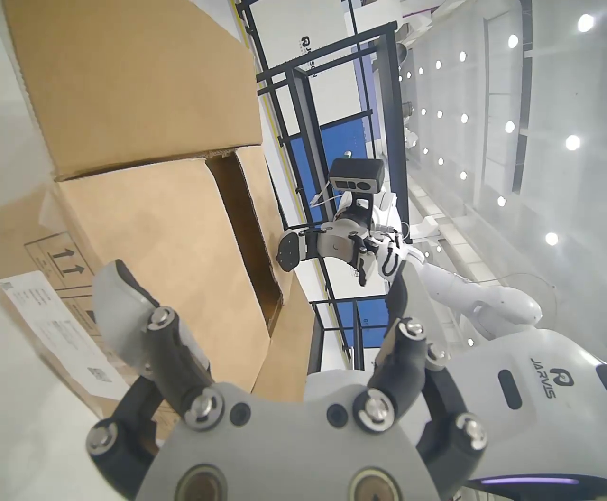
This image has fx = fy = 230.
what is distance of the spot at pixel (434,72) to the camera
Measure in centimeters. 440.2 centimeters
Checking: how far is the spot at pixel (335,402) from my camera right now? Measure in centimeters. 6.0 centimeters
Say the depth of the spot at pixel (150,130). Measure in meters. 0.141 meters
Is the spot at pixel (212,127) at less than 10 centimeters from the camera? no
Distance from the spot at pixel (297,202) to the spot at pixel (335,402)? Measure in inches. 132.6 inches
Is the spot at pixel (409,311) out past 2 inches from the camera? yes
